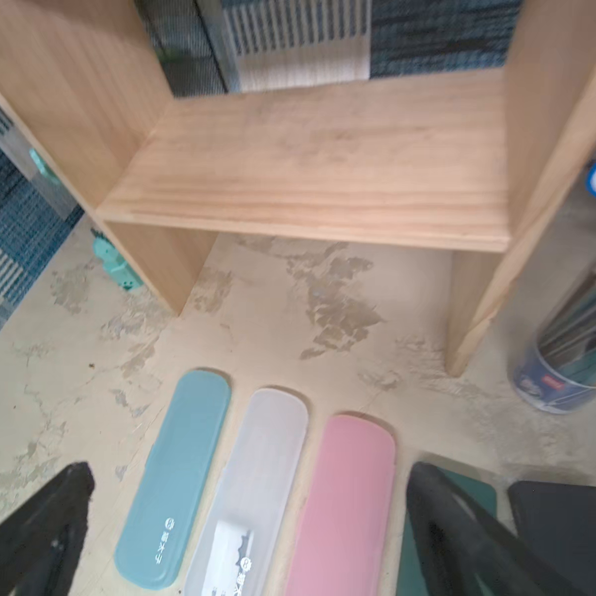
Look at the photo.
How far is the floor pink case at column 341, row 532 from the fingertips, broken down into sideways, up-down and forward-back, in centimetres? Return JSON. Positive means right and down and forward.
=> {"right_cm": 9.1, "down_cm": 25.6, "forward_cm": 13.7}
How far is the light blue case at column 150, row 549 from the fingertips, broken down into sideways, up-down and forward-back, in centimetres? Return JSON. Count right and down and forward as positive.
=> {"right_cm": -11.0, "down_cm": 31.0, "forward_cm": 15.0}
